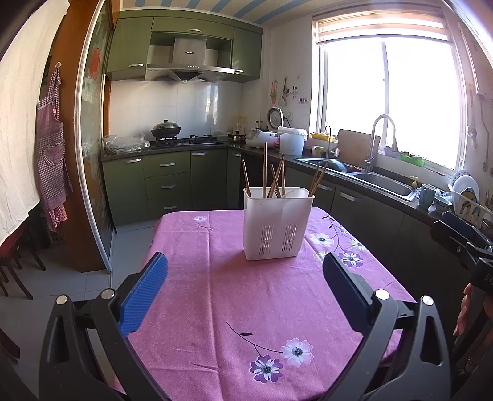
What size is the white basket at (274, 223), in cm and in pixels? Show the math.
Physical size ≈ 13.8 cm
Opposite edges: (243, 223), (307, 223)
Size in pixels = 307 - 243 = 64 px
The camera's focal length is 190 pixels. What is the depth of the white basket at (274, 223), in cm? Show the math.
Distance = focal length * physical size / size in pixels = 190 * 13.8 / 64 = 41.0 cm
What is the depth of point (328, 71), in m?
1.394
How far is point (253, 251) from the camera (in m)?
0.406
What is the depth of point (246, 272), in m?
0.384
